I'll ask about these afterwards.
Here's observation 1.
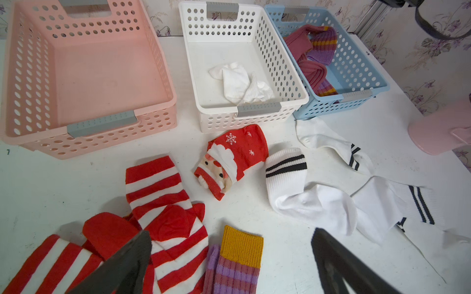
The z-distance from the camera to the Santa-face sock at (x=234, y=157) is 12 in.
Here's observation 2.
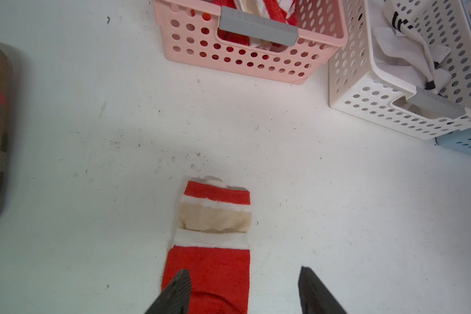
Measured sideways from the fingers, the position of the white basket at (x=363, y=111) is 7 in right.
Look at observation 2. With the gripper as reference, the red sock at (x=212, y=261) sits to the left.
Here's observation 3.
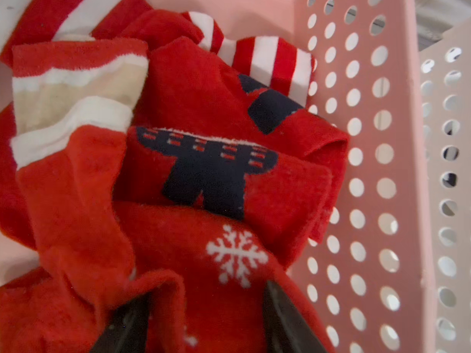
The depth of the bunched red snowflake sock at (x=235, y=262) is 3 in.
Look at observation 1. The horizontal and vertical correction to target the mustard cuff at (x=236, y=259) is 0 in right and 6 in down.
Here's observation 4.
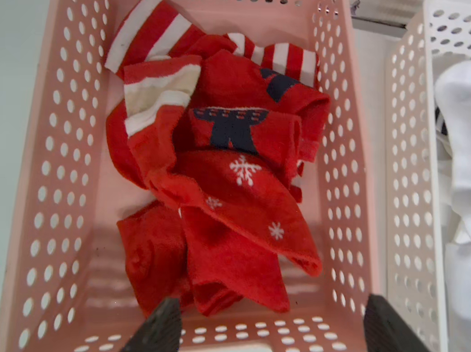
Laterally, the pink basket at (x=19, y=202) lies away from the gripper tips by 6 in left.
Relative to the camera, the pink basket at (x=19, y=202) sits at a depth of 7 in.
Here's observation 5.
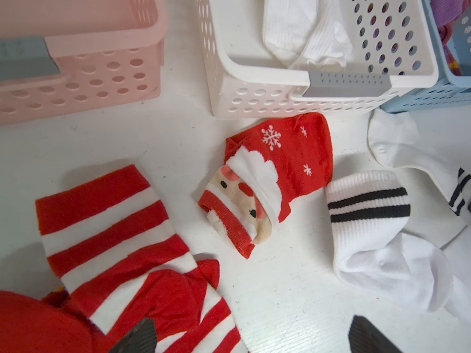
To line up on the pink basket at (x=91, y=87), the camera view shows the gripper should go up.
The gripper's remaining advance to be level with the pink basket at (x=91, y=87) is 5 in.
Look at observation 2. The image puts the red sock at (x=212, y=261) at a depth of 8 in.
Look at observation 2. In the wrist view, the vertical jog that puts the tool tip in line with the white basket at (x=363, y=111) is 1 in up.
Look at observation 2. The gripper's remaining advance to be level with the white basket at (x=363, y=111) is 9 in.
